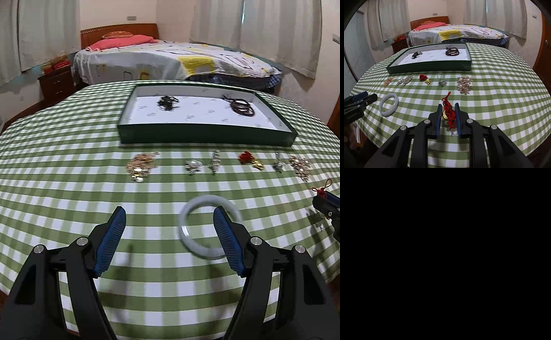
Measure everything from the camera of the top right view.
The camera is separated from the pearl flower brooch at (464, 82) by 0.187 meters.
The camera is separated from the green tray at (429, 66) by 0.234 meters.
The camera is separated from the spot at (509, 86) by 0.171 meters.
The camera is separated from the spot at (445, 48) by 0.381 meters.
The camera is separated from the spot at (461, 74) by 0.224 meters.
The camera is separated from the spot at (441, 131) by 0.119 meters.
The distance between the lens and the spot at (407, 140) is 0.054 meters.
